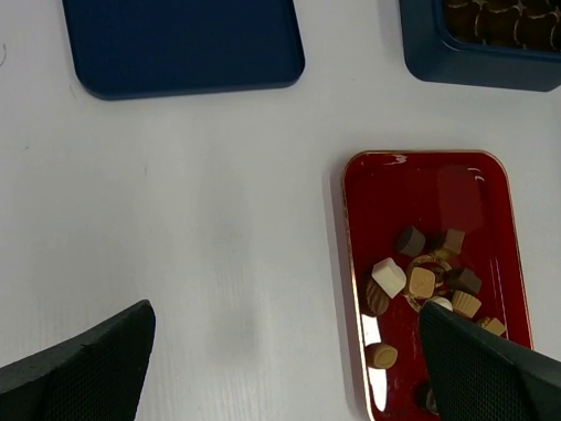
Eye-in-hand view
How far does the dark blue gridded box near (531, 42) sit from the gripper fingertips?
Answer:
I'd put it at 402 millimetres.
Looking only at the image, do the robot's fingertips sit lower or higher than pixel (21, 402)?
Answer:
In the image, the robot's fingertips appear higher than pixel (21, 402).
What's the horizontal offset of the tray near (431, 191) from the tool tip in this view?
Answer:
I'd say 130 millimetres to the right.
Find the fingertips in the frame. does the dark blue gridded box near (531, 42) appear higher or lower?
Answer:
The dark blue gridded box near (531, 42) is higher in the frame.
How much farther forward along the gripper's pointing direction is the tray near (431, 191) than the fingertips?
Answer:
222 millimetres.
